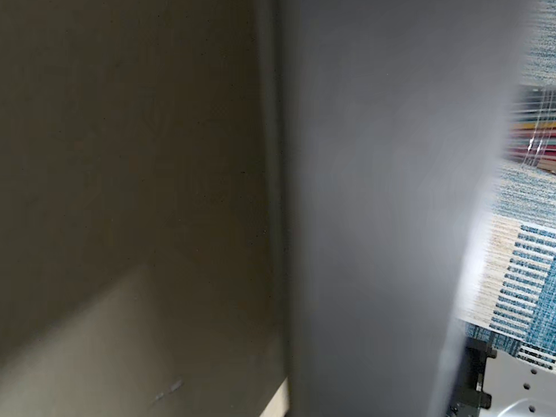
- In this picture, how far from the camera is pixel 544,410, in centimetres? No need to be exact.
- The distance between the lens and pixel 544,410 is 30 centimeters.
- how far apart pixel 518,223 and pixel 137,307
[centimetres] No need to be exact.
- Between pixel 518,223 and pixel 137,307, the distance is 61 centimeters.
- Of pixel 518,223 and pixel 57,266, which has the smaller depth?
- For pixel 518,223 versus pixel 57,266, closer to the camera is pixel 57,266.
- Looking at this photo, what's the depth of pixel 137,307, in centimetres? No need to be exact.
- From the look of it, pixel 137,307 is 12 centimeters from the camera.
- From where this photo was taken, how far away is pixel 99,132, in centimetres? No need to be exact.
- From the viewpoint of this photo, pixel 99,132 is 10 centimeters away.
